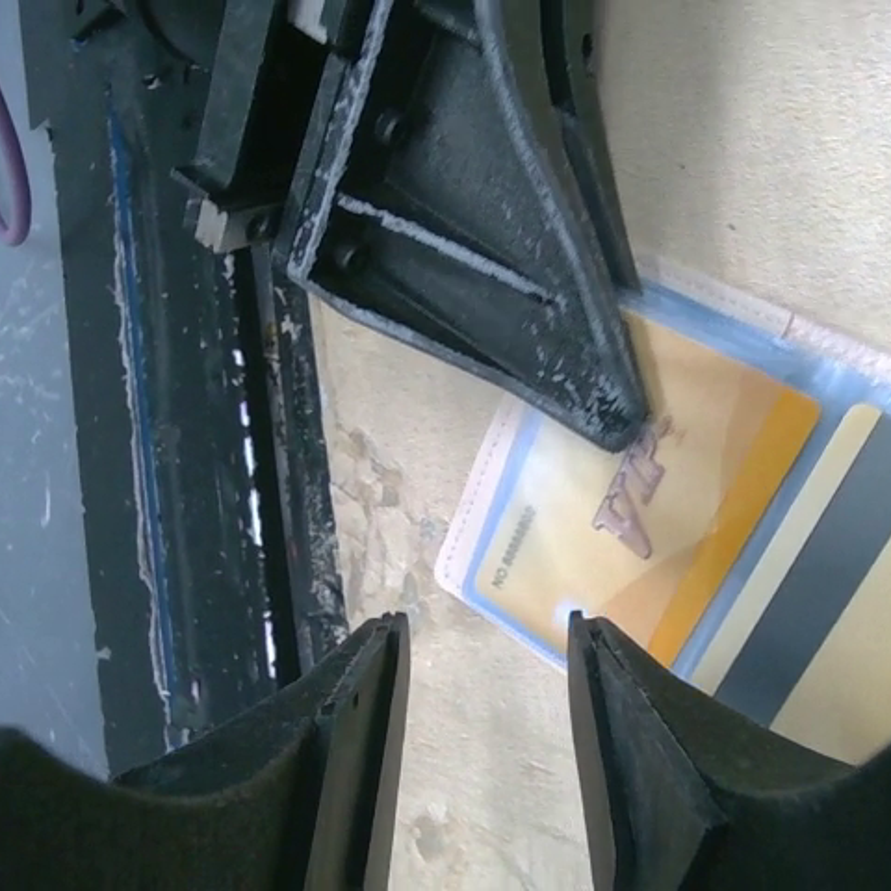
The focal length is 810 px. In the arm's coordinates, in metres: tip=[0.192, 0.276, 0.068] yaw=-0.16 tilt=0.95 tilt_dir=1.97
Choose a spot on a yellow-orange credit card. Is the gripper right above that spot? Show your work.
Yellow-orange credit card: pixel (710, 502)
Spot straight below the gripper: (637, 606)
Error right in the image ≈ 0.019 m
Error up in the image ≈ 0.026 m
Image right, in the arm's axes = (cos(yaw), sin(yaw)) = (cos(-0.16), sin(-0.16)) = (0.987, -0.159)
Image up, in the arm's axes = (-sin(yaw), cos(yaw)) = (0.159, 0.987)
Move = error right * image right + error up * image up = 0.019 * (0.987, -0.159) + 0.026 * (0.159, 0.987) = (0.023, 0.023) m
Goal = tip + move = (0.192, 0.276) + (0.023, 0.023) = (0.215, 0.299) m
Length of the move = sqrt(0.023^2 + 0.023^2) = 0.033 m
Lined up (within 0.02 m)? 0.033 >= 0.02, so no
